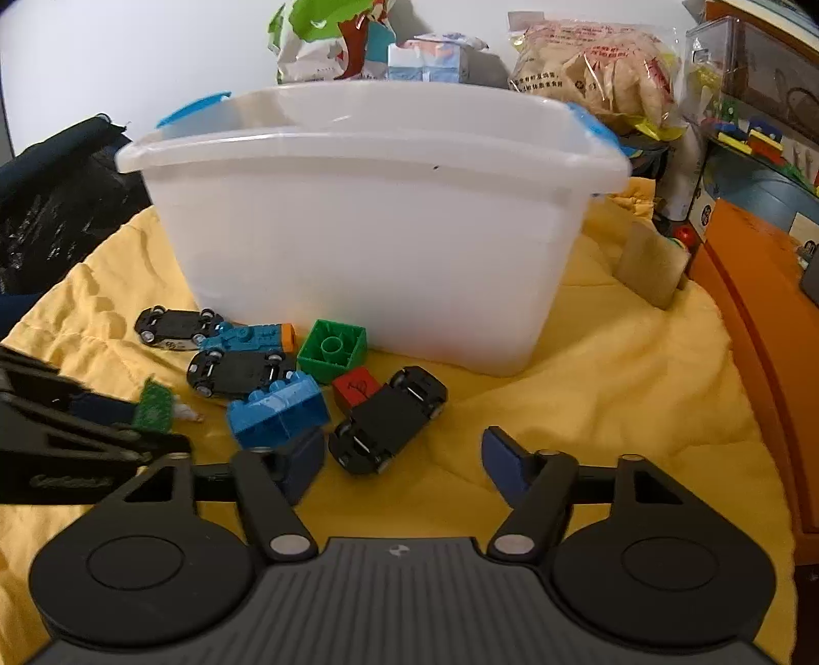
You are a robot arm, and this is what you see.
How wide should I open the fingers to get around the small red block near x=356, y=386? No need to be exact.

The real-world width of the small red block near x=356, y=386 is close to 0.02 m.

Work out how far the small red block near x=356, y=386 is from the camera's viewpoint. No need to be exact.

The small red block near x=356, y=386 lies at roughly 0.20 m from the camera.

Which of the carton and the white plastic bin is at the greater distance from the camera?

Between the carton and the white plastic bin, the one lying at greater depth is the carton.

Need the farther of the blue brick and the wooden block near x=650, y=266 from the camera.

Looking at the blue brick and the wooden block near x=650, y=266, the one further back is the wooden block.

